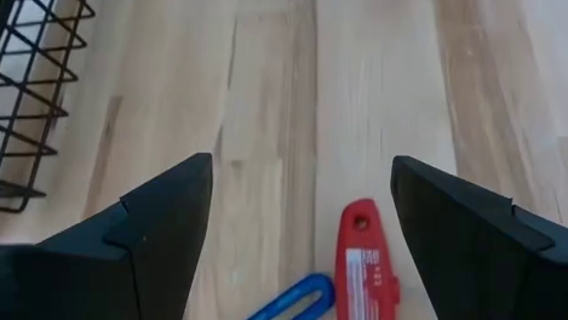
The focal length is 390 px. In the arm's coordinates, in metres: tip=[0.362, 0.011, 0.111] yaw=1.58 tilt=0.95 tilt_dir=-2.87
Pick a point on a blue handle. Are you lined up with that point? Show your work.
Blue handle: at (316, 283)
Where the gripper would land if lowered straight down: (355, 238)
Offset right in the picture: about -0.022 m
Offset up in the picture: about -0.016 m
Picture right, in the arm's axes = (cos(yaw), sin(yaw)) = (cos(1.58), sin(1.58)) = (-0.009, 1.000)
Picture up, in the arm's axes = (-sin(yaw), cos(yaw)) = (-1.000, -0.009)
Move = offset right * picture right + offset up * picture up = -0.022 * (-0.009, 1.000) + (-0.016) * (-1.000, -0.009) = (0.016, -0.022) m
Target = tip + move = (0.362, 0.011) + (0.016, -0.022) = (0.378, -0.011) m
Distance to move = sqrt(0.016^2 + (-0.022)^2) = 0.027 m
Lined up (within 0.02 m)? 0.027 >= 0.02, so no
